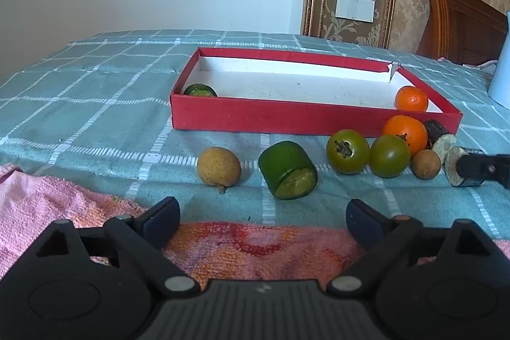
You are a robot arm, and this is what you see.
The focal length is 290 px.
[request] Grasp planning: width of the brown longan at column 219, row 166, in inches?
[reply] approximately 1.2in
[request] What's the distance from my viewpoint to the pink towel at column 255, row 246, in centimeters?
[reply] approximately 13.1cm
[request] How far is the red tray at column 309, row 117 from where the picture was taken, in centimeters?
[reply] approximately 24.9cm
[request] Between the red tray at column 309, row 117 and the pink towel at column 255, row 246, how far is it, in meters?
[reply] approximately 0.144m
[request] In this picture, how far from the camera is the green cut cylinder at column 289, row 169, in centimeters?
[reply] approximately 17.0cm
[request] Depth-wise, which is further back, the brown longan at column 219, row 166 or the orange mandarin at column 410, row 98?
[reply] the orange mandarin
